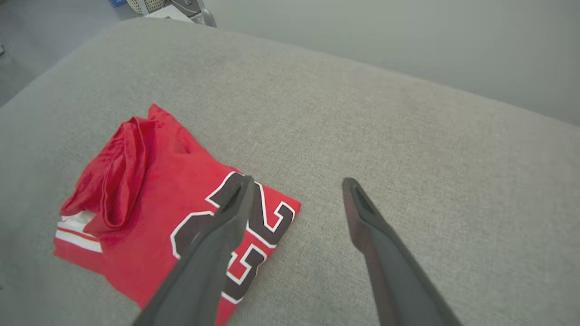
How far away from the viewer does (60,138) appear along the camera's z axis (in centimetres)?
29.4

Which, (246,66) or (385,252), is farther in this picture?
(246,66)

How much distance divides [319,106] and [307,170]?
89mm

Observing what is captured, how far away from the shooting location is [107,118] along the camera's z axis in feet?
0.976

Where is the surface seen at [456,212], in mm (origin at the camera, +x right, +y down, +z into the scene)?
(153, 46, 199)

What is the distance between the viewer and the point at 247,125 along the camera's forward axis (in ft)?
0.861

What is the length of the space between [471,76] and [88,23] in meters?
1.720

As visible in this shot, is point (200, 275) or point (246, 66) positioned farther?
point (246, 66)

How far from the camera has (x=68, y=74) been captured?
374 millimetres

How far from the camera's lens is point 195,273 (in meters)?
0.062

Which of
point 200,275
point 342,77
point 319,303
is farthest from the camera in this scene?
point 342,77

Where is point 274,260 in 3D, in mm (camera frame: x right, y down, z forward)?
(-12, 85, 193)

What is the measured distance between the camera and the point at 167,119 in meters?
0.238

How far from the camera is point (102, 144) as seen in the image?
0.905 ft

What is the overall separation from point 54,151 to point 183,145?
0.209m

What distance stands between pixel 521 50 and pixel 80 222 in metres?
0.635

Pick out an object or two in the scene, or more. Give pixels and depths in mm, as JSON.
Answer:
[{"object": "garment", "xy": [154, 208], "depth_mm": 195}]

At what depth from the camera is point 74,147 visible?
28.1 centimetres
